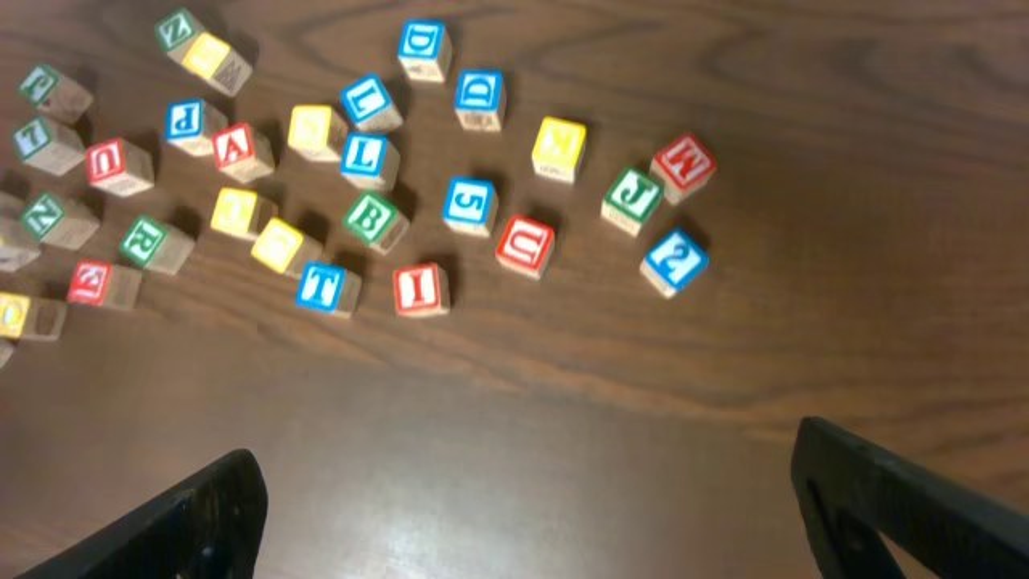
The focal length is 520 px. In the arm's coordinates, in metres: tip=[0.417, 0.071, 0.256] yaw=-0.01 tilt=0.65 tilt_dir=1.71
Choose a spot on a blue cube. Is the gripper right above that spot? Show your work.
Blue cube: pixel (467, 203)
Going straight down, the gripper lands at: (553, 423)
Offset right in the image ≈ -0.056 m
Offset up in the image ≈ 0.142 m
Image right, in the arm's axes = (cos(yaw), sin(yaw)) = (cos(-0.01), sin(-0.01)) = (1.000, -0.010)
Image up, in the arm's axes = (-sin(yaw), cos(yaw)) = (0.010, 1.000)
Move = offset right × image right + offset up × image up = -0.056 × (1.000, -0.010) + 0.142 × (0.010, 1.000) = (-0.055, 0.143) m
Goal = tip + move = (0.417, 0.071) + (-0.055, 0.143) = (0.362, 0.214) m
Distance to move = √((-0.055)² + 0.143²) = 0.153 m
Lined up (within 0.02 m)? 0.153 ≥ 0.02, so no
